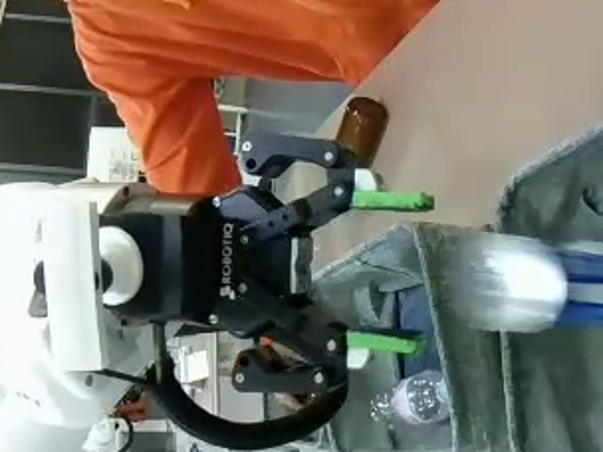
distance from camera to point <346, 244> ... 1.068 m
distance from camera to point <596, 153> ... 0.458 m
closer to camera (point <514, 195> vs point <473, 6>) ... point <514, 195>
direct distance point <514, 195>–point <346, 244> ... 0.560 m
point <356, 112> observed depth ... 0.959 m
